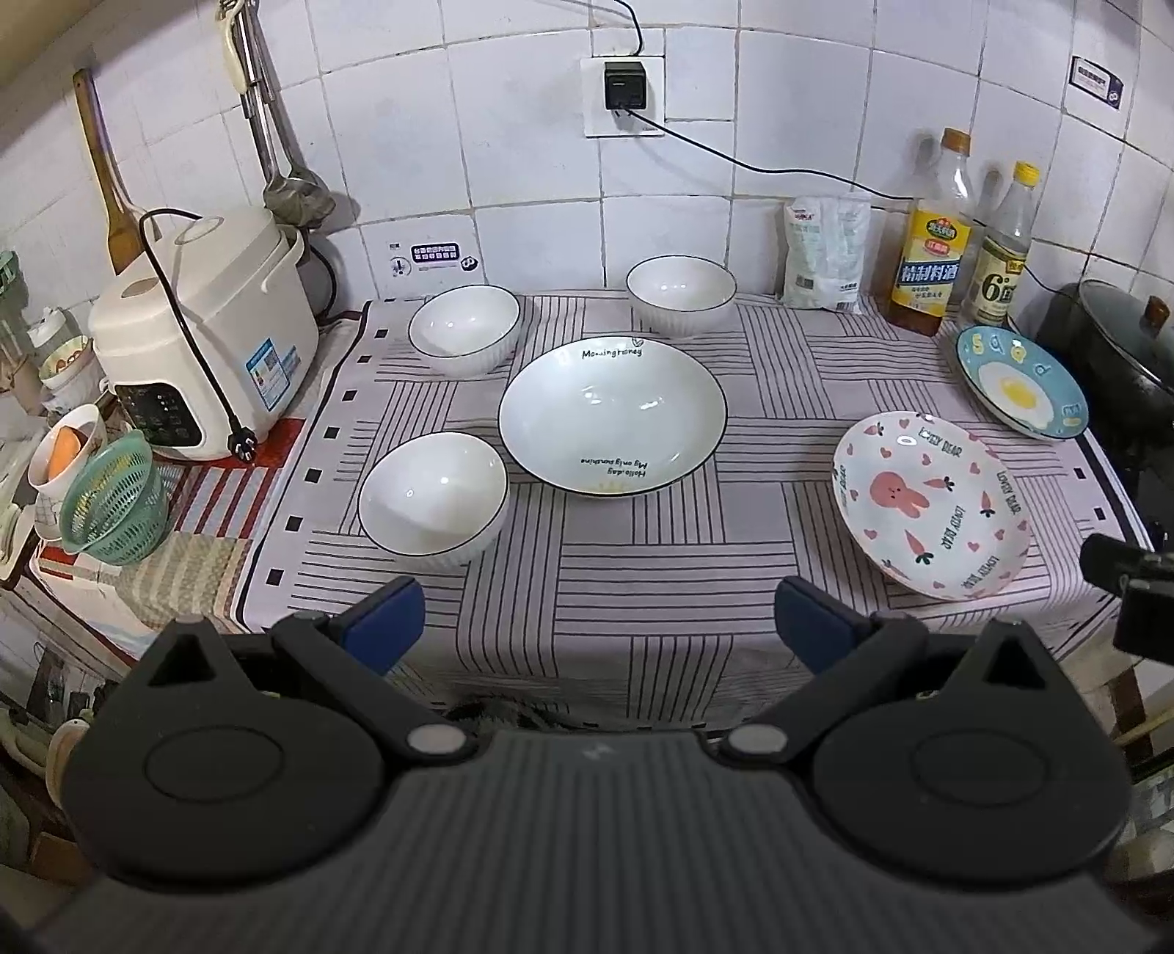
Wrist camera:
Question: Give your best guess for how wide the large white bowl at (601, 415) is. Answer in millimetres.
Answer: Approximately 201 mm.

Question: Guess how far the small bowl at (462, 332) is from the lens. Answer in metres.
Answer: About 0.577 m from the camera.

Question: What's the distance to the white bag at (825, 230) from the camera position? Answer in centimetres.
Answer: I'd say 54.9 cm.

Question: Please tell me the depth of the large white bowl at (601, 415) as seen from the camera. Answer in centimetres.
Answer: Depth: 51.7 cm.

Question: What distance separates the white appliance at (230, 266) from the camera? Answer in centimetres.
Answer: Somewhere near 41.4 cm.

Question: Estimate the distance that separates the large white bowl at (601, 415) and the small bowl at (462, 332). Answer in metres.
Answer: I get 0.188 m.

